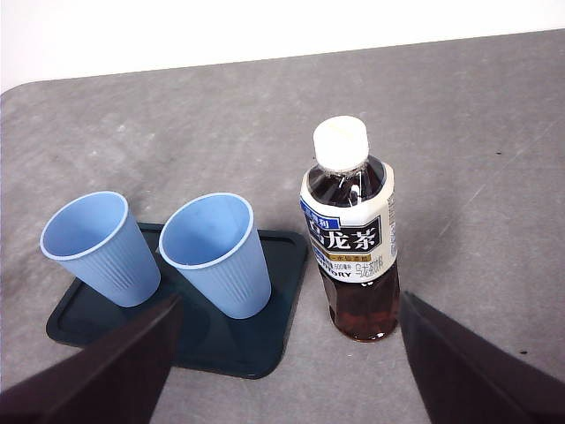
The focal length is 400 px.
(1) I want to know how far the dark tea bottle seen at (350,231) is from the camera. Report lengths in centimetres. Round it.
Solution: 24 centimetres
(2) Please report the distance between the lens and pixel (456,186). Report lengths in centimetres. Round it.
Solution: 45 centimetres
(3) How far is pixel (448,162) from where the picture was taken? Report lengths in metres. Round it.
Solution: 0.47 metres
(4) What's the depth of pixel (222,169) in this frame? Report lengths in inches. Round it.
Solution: 22 inches
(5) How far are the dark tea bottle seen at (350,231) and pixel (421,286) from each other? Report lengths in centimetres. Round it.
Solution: 17 centimetres
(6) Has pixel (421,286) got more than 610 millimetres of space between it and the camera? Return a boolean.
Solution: false
